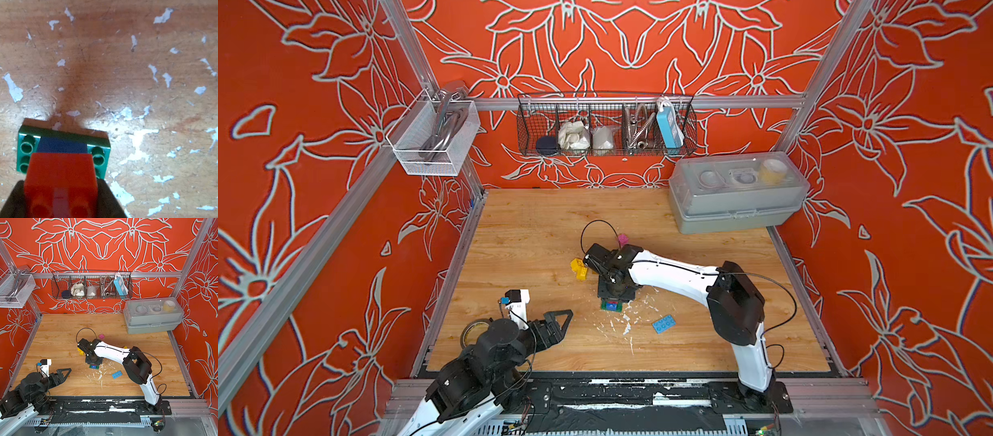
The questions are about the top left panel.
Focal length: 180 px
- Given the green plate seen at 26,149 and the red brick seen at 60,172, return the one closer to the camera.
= red brick
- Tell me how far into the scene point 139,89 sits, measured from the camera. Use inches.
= 5.1
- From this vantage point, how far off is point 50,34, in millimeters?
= 105
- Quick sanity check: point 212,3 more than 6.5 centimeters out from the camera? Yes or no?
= yes
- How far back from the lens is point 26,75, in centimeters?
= 11.3
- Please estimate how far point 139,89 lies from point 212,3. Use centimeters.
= 5.8
